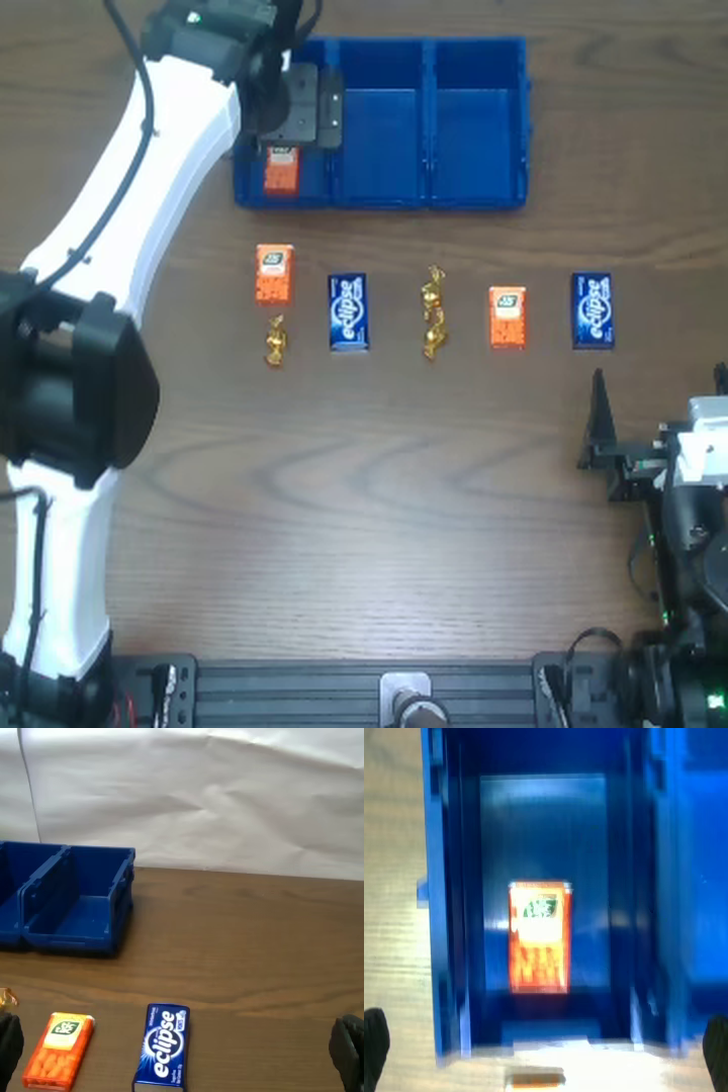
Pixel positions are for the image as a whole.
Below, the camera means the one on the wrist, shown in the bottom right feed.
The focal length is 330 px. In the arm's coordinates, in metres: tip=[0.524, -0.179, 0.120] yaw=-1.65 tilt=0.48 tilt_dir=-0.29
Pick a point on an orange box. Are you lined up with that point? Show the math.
Orange box: at (538, 936)
Spot straight below the gripper: (533, 980)
Gap right in the image ≈ 0.002 m
Gap up in the image ≈ 0.023 m
Image right, in the arm's axes = (cos(yaw), sin(yaw)) = (cos(-1.65), sin(-1.65)) = (-0.079, -0.997)
Image up, in the arm's axes = (-sin(yaw), cos(yaw)) = (0.997, -0.079)
Move = gap right × image right + gap up × image up = 0.002 × (-0.079, -0.997) + 0.023 × (0.997, -0.079) = (0.023, -0.004) m
Target = tip + move = (0.524, -0.179) + (0.023, -0.004) = (0.547, -0.183) m
Distance to move = √(0.023² + (-0.004)²) = 0.023 m
Lined up (within 0.02 m)? 0.023 ≥ 0.02, so no
